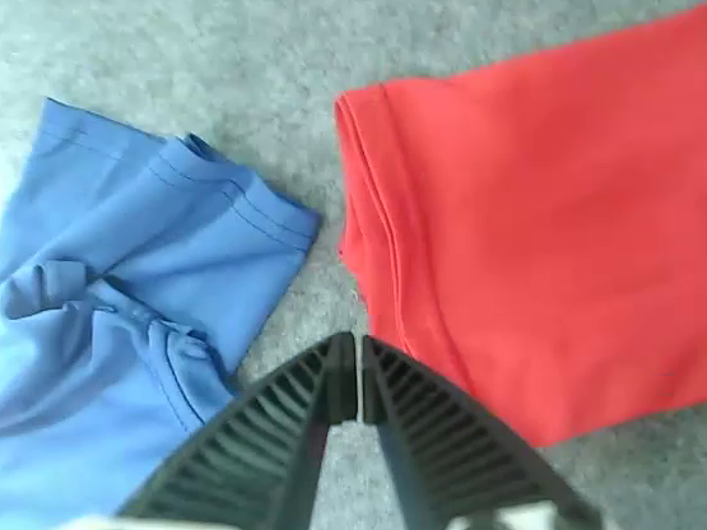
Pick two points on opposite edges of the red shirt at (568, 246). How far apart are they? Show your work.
Physical span ≈ 15.0 cm
Edges: (521, 57), (612, 423)
Span in the image = √((612 - 521)² + (423 - 57)²) = 377 px
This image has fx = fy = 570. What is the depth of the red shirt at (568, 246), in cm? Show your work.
Distance = focal length · physical span / span in the image = 570 · 15.0 / 377 = 22.7 cm
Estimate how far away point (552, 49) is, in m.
0.242
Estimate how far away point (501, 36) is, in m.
0.271
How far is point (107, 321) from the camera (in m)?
0.257
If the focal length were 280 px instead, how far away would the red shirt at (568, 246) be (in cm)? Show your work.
Distance = focal length · physical span / span in the image = 280 · 15.0 / 377 = 11.1 cm
